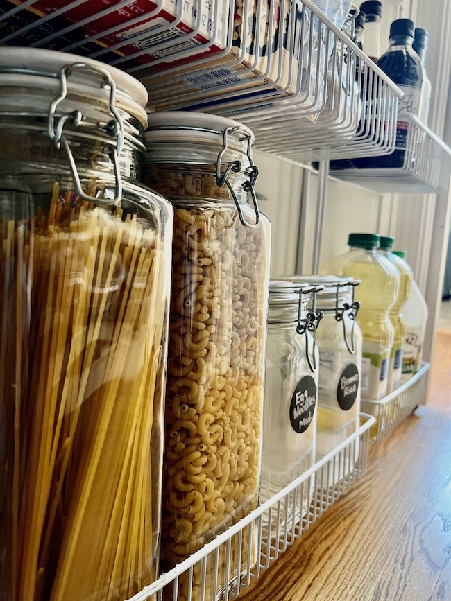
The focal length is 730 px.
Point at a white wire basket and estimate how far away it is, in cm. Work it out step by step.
Position in the image: (397, 404)
Opposite edges: (370, 432), (429, 367)
Apparent size = sqrt((429 - 370)^2 + (432 - 367)^2) = 88 px
True size: about 12.2 cm
Depth = focal length * true size / apparent size = 730 * 12.2 / 88 = 101.2 cm
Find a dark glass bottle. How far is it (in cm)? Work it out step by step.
Position in the image: (407, 82)
Opposite edges: (390, 167), (409, 19)
Apparent size = sqrt((409 - 390)^2 + (167 - 19)^2) = 149 px
True size: about 19.6 cm
Depth = focal length * true size / apparent size = 730 * 19.6 / 149 = 96.0 cm
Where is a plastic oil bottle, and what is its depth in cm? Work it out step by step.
Position in the image: (371, 307)
Opposite edges: (364, 233), (379, 398)
Apparent size = sqrt((379 - 364)^2 + (398 - 233)^2) = 166 px
True size: about 22.7 cm
Depth = focal length * true size / apparent size = 730 * 22.7 / 166 = 99.8 cm
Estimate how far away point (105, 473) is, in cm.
51.4
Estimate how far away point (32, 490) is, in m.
0.493
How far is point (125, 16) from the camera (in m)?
0.520
